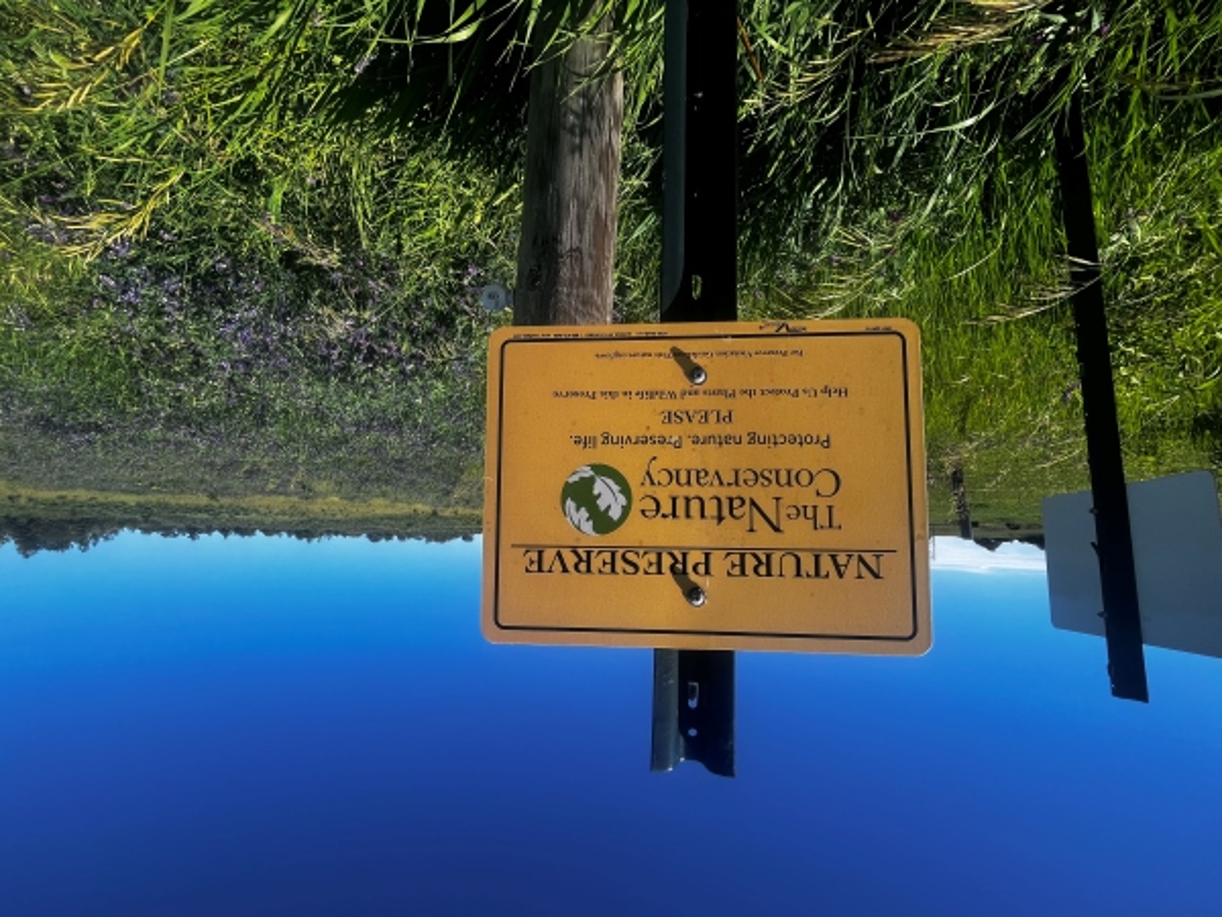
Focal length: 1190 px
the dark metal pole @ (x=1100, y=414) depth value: 2.33m
